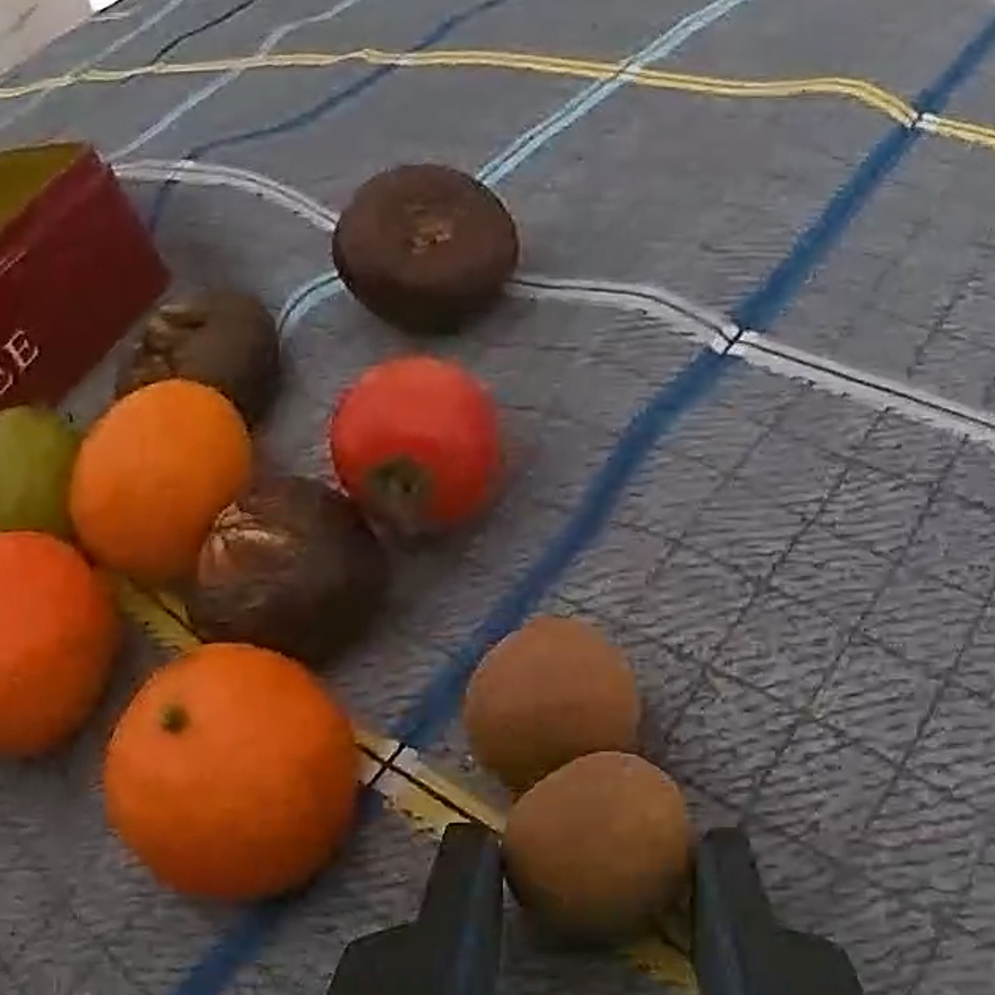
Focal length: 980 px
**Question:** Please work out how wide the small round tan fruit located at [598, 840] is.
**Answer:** 0.9 in.

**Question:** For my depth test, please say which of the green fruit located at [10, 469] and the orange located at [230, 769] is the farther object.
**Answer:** The green fruit.

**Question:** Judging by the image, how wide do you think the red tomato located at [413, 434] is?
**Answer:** 1.1 in.

